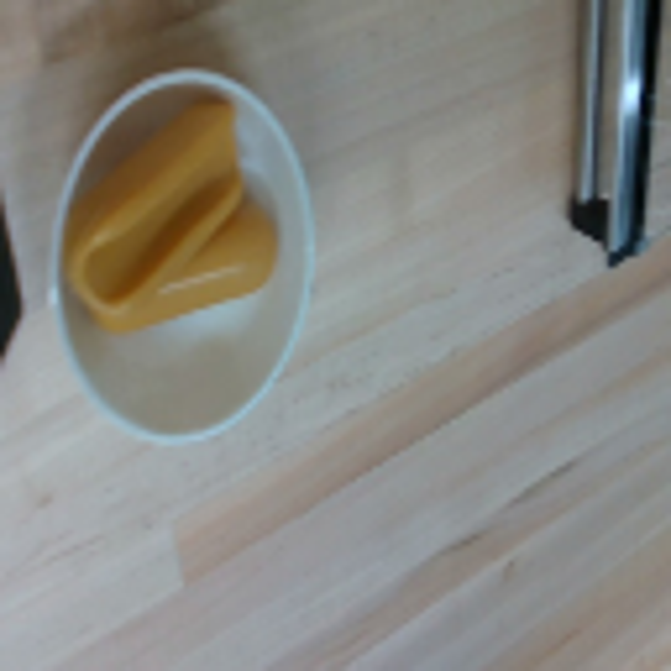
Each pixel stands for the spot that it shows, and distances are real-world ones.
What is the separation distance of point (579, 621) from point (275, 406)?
0.356 metres

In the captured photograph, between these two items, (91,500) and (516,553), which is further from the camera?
(516,553)

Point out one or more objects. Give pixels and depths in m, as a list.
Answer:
- bowl (180, 264): 0.269 m

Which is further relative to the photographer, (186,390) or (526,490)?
(526,490)

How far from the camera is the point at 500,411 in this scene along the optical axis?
45.0 cm

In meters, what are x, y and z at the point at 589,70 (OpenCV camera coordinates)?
(0.150, -0.117, 0.388)

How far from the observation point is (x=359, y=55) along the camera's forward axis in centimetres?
32.8

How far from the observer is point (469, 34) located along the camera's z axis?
13.99 inches

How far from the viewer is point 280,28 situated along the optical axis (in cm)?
30.6

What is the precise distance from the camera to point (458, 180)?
379mm

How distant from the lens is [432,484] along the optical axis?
1.439 ft

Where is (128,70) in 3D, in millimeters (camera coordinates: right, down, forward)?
(-90, -85, 281)

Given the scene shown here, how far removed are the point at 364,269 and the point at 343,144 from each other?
0.184 feet

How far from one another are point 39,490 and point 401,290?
207 millimetres

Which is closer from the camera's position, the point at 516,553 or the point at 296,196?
the point at 296,196

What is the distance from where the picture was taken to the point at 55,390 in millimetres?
301

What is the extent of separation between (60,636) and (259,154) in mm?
213

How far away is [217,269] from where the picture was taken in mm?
282
